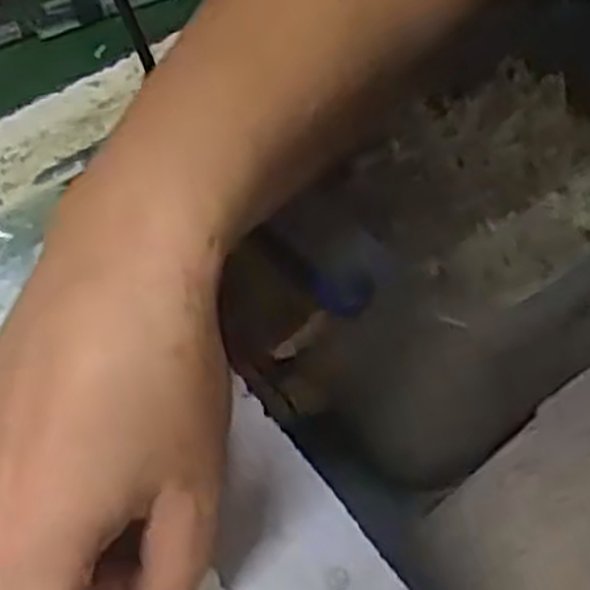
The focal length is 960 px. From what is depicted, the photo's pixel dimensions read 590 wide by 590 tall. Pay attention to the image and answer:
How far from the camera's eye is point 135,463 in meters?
0.232

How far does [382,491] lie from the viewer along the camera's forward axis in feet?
3.300

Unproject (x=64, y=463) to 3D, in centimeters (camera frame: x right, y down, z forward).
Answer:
(-5.6, 4.1, 22.5)

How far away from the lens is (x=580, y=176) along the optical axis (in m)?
1.079

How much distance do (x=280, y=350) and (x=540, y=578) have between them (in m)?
0.499

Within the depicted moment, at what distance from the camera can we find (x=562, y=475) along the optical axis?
0.409 m

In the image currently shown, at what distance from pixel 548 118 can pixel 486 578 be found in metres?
0.770

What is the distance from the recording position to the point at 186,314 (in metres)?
0.241

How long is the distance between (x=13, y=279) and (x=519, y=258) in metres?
0.687

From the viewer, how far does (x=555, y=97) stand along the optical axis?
1091mm

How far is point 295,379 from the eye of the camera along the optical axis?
35.63 inches

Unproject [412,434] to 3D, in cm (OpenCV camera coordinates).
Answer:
(11.0, 13.3, 90.9)

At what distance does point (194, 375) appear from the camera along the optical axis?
24.1 cm

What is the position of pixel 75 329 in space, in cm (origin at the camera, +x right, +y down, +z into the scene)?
(-5.5, 0.9, 23.6)

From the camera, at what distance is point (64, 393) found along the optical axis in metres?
0.228
